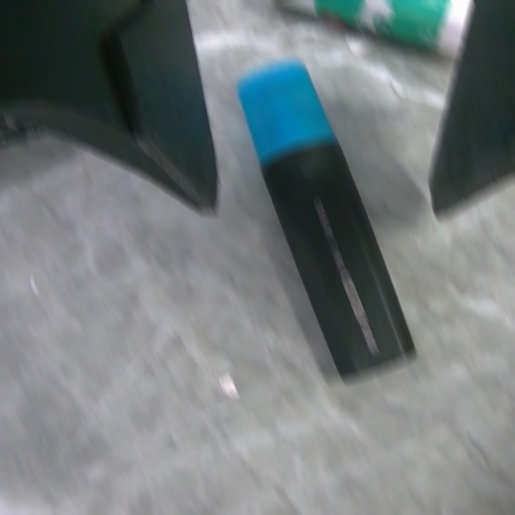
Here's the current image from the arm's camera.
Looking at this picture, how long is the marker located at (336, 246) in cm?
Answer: Based on the photo, the length of the marker located at (336, 246) is estimated at 11 cm.
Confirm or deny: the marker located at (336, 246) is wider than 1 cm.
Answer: Yes.
